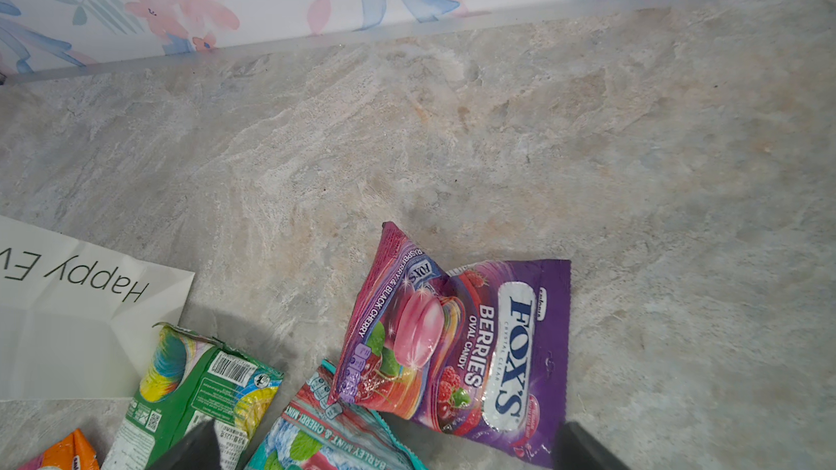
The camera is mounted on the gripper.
Q: In a photo editor, should I drag the green packet at (x=202, y=382) left or right to bring it horizontally closer to the bagged purple packet at (x=457, y=343)?
A: right
Q: If this photo were rotated 360 degrees, which side would the green packet at (x=202, y=382) be on, left or right?
A: left
